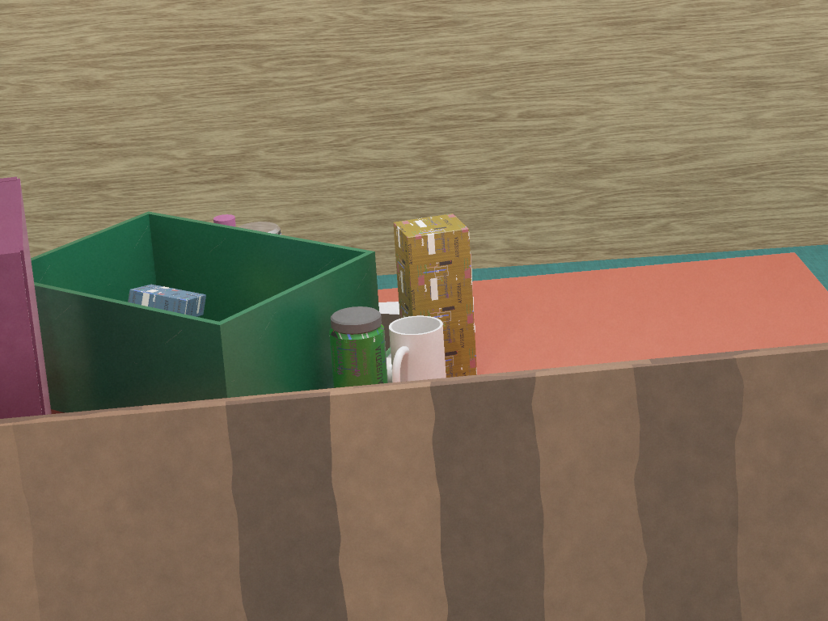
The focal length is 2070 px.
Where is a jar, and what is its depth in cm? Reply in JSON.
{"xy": [357, 348], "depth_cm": 253.2}
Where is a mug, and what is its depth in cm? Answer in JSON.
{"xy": [417, 348], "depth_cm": 254.4}
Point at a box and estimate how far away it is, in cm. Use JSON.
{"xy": [439, 283], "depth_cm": 261.1}
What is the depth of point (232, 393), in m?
2.47
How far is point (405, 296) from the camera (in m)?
2.64
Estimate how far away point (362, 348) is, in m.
2.53
